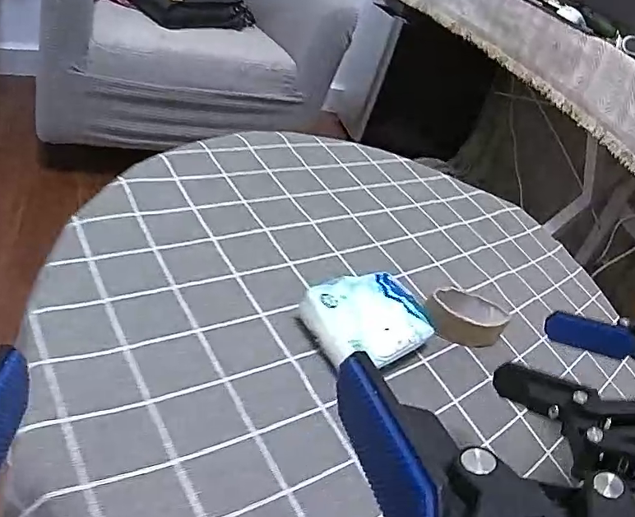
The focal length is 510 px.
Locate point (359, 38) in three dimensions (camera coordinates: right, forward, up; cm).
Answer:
(18.3, 167.9, 76.5)

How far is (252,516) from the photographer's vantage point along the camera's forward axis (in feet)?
0.635

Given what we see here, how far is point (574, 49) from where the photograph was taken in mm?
949

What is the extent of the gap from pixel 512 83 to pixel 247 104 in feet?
3.506

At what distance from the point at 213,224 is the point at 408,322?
0.140 meters

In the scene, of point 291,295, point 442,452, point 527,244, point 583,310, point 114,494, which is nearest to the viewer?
point 442,452

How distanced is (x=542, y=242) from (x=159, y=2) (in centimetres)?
101.9

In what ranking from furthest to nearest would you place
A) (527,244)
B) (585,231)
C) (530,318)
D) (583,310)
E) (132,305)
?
(585,231)
(527,244)
(583,310)
(530,318)
(132,305)

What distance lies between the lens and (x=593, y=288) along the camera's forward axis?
1.486ft

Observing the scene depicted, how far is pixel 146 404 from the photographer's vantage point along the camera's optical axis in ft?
0.701

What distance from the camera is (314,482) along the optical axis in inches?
8.52

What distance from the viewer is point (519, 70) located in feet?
3.630

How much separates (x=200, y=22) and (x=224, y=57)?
0.561 feet

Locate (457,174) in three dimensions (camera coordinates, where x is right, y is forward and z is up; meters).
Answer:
(0.527, 1.799, 0.292)

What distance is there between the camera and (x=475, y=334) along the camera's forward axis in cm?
31.9

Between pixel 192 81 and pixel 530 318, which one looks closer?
pixel 530 318

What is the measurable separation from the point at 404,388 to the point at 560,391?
0.333ft

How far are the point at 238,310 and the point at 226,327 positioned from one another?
0.050 ft

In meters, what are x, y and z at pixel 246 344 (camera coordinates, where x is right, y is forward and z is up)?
(-0.036, 0.262, -0.045)

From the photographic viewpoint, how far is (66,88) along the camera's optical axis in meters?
0.926

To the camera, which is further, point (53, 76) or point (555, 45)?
point (555, 45)

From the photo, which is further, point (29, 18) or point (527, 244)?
point (29, 18)

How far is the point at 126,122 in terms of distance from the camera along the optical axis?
1027 mm
